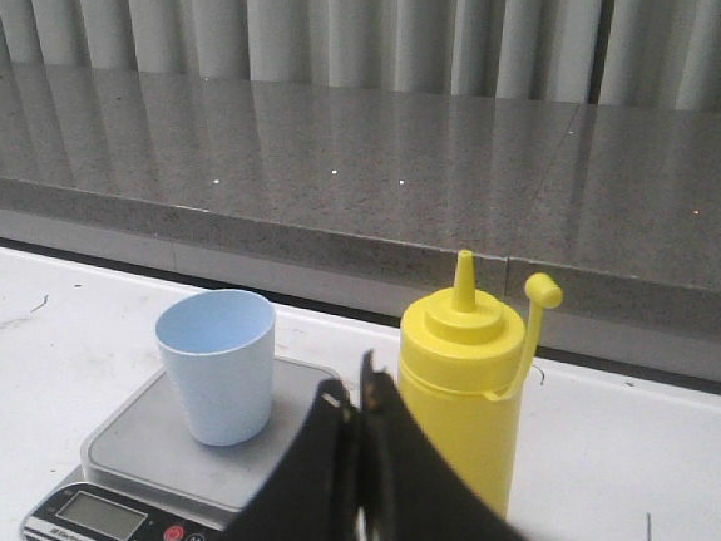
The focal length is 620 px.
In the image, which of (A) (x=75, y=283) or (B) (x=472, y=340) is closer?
(B) (x=472, y=340)

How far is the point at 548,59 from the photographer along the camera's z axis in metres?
1.073

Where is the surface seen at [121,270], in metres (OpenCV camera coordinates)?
(-0.281, 0.000, 0.722)

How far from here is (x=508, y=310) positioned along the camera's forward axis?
312 mm

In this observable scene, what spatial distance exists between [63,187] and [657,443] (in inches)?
25.14

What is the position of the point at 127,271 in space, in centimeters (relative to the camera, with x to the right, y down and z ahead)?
(-27.6, 0.1, 72.7)

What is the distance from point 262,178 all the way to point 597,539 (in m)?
0.494

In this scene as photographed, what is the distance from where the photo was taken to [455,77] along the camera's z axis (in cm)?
111.5

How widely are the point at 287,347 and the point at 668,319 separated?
323 mm

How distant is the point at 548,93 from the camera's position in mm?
1088

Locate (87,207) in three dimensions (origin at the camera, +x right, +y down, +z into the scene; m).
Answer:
(-0.307, -0.070, 0.689)

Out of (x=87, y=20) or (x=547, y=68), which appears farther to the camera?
(x=87, y=20)

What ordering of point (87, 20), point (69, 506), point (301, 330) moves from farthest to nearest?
point (87, 20) → point (301, 330) → point (69, 506)

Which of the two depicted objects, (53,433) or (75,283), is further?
(75,283)

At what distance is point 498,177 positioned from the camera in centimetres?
71.1

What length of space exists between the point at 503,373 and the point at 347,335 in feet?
1.044

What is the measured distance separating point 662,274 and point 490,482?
0.885ft

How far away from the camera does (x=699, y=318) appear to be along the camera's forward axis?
489 mm

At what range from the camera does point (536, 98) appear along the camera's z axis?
111.0 cm

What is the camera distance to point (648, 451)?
0.460m

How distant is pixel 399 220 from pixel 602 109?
56.3 cm

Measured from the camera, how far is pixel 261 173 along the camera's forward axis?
0.731 metres

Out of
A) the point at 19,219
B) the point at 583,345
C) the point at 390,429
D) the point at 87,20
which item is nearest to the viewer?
the point at 390,429
